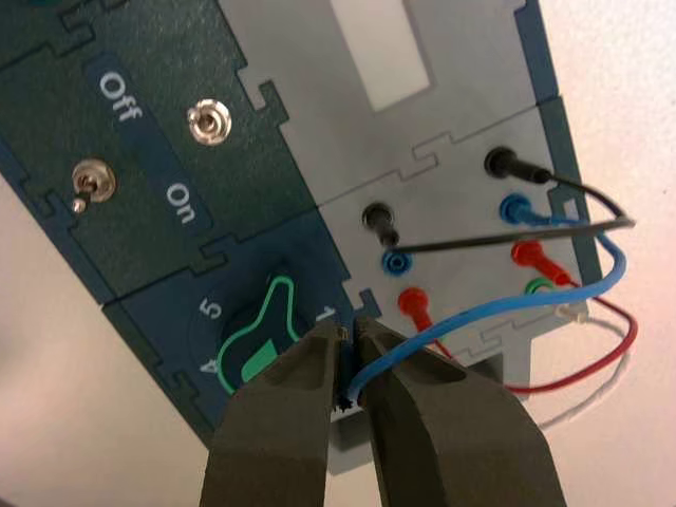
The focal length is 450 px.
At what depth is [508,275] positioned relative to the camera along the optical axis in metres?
0.209

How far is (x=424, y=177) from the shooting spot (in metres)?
0.189

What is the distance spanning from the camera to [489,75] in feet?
0.578

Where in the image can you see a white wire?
[606, 386]

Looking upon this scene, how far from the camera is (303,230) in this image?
0.192 metres

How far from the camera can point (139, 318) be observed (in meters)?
0.201

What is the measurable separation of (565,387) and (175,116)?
33.2cm

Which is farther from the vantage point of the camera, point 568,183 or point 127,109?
point 568,183

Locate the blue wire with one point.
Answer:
(510,306)

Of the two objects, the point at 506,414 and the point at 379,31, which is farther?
the point at 379,31

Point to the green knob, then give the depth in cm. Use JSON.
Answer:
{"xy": [258, 338], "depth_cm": 19.1}

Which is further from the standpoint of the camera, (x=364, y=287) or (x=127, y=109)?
(x=364, y=287)

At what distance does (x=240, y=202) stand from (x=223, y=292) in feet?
0.138

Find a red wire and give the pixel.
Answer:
[613, 356]

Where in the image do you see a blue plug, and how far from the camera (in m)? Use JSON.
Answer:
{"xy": [515, 207], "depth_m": 0.194}

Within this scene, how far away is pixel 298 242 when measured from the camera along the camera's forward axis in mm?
194

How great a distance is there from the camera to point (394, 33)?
0.168 metres

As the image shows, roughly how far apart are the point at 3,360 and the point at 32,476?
0.350 ft

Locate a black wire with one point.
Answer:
(510, 238)

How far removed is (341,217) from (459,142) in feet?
0.188

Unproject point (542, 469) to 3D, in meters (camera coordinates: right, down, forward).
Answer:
(0.032, 0.034, 0.072)

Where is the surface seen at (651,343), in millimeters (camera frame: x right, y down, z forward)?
(231, 67, 338)

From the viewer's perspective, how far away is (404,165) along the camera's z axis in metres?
0.186
